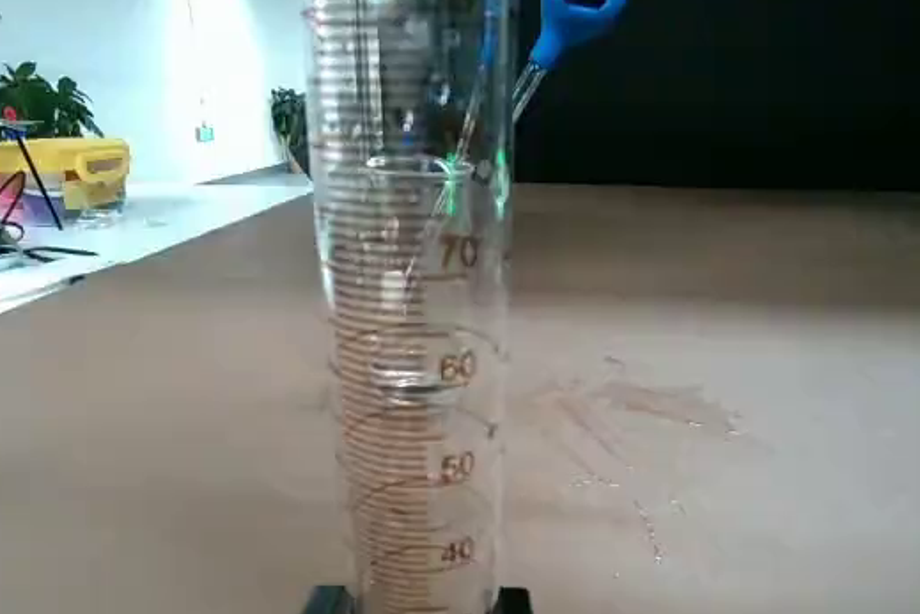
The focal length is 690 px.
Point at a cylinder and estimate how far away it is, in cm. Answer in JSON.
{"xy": [410, 77], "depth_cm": 9.0}
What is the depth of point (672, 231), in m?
0.826
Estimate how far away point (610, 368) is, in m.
0.415
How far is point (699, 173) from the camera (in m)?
1.202
